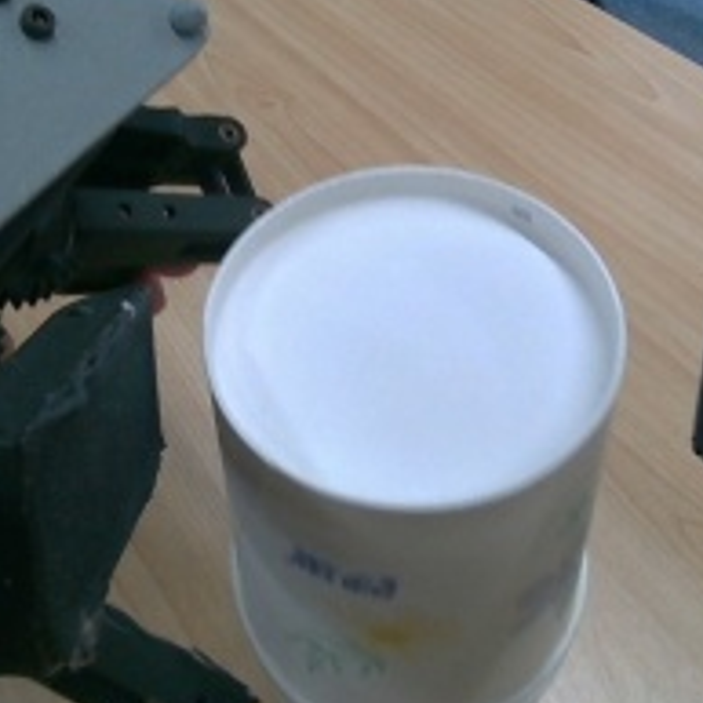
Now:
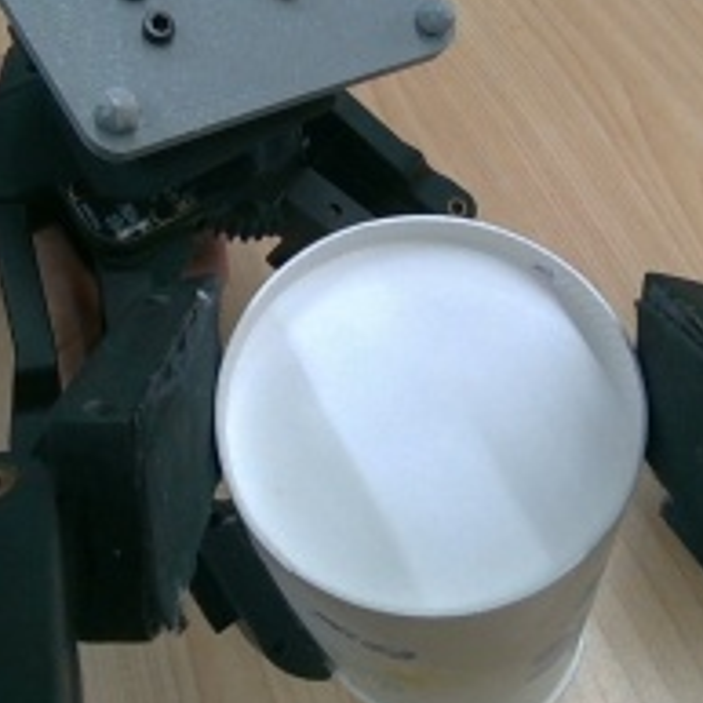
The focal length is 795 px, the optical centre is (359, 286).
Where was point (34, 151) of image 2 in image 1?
moved
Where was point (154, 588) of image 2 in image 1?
on the gripper
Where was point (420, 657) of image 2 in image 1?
moved
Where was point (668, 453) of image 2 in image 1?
on the gripper
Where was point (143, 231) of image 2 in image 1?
moved
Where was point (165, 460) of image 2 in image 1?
on the gripper
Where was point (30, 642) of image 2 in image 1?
on the gripper
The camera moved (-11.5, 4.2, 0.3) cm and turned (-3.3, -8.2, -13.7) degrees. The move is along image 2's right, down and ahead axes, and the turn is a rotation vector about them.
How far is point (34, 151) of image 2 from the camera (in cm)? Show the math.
In image 1: it moved, so can't triangulate
Estimated depth ≈ 15.3 cm
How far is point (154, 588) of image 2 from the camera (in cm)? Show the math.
In image 1: it moves with the camera, so can't triangulate
Estimated depth ≈ 7.4 cm
